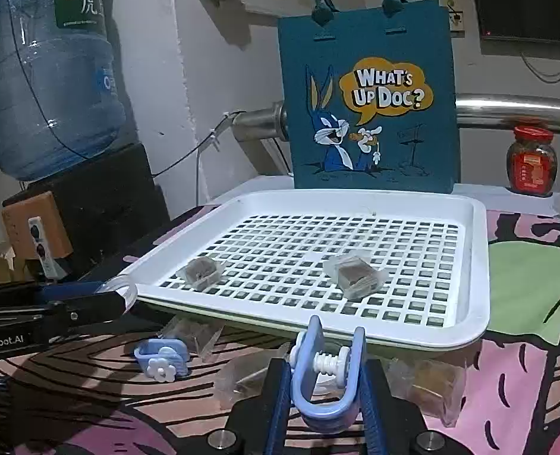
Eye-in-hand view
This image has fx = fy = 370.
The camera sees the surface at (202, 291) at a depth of 326 mm.
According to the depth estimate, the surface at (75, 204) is 519 mm from the camera.
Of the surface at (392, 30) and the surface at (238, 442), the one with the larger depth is the surface at (392, 30).
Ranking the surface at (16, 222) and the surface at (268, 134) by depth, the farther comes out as the surface at (268, 134).
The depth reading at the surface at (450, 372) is 176 mm.
